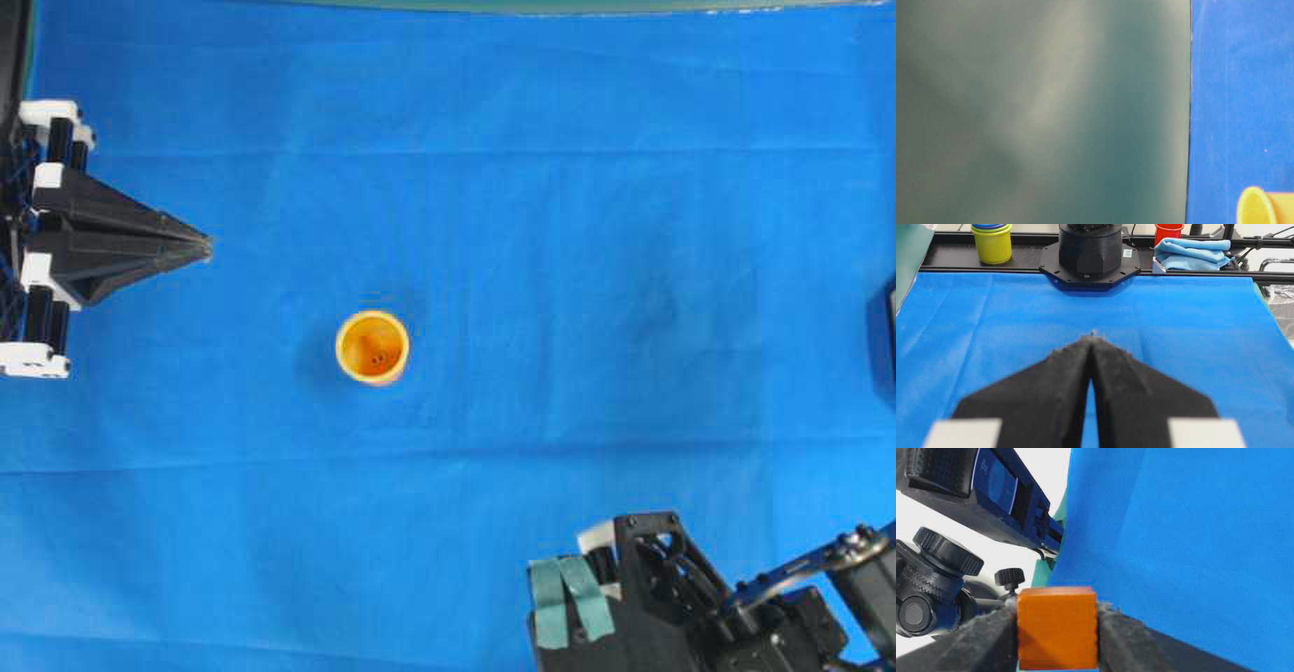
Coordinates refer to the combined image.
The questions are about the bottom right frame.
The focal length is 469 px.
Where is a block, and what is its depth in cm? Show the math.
Pixel: (1057, 628)
Endpoints: (1018, 629), (1097, 629)
Apparent size = 1097 - 1018 = 79 px
True size: about 2.3 cm
Distance from the camera = focal length * true size / apparent size = 469 * 2.3 / 79 = 13.7 cm
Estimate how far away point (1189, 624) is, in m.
0.383
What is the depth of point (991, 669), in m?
0.111
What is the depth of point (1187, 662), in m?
0.097
